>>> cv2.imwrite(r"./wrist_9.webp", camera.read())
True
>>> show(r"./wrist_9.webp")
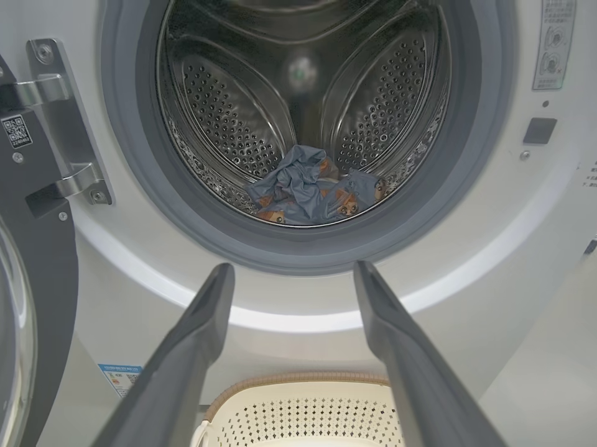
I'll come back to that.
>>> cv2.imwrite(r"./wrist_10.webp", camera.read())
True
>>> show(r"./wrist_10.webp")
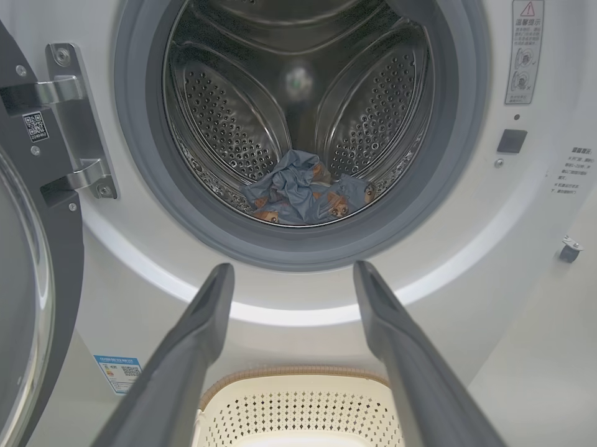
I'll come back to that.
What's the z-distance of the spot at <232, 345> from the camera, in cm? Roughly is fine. From the viewpoint of this photo, the spot at <232, 345> is 40cm away.
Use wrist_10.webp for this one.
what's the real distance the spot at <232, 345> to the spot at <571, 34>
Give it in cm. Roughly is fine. Taking depth into account, the spot at <232, 345> and the spot at <571, 34> are 46cm apart.
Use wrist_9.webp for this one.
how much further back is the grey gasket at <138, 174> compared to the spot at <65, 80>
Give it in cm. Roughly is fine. The extra depth of the grey gasket at <138, 174> over the spot at <65, 80> is 5cm.
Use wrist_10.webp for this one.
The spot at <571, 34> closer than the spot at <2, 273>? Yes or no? no
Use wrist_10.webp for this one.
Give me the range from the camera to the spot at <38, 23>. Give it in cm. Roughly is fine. Along the camera's viewing axis, the spot at <38, 23> is 21cm out.
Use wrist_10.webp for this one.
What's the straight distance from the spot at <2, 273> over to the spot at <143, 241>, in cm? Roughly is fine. Taking depth into account, the spot at <2, 273> and the spot at <143, 241> are 16cm apart.
